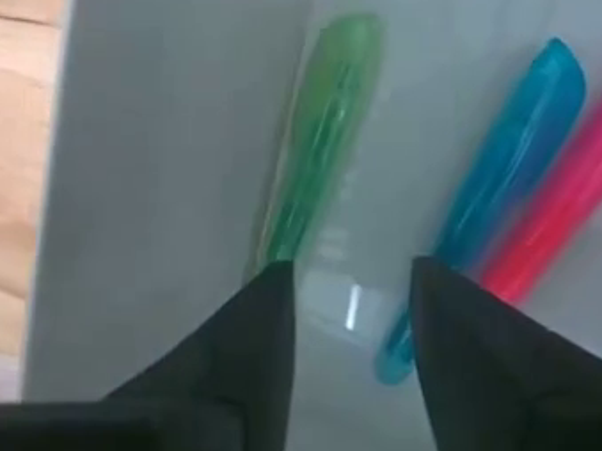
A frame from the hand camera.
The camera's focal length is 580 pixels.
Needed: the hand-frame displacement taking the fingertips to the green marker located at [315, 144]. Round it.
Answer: Left by 0 in, up by 0 in and forward by 2 in.
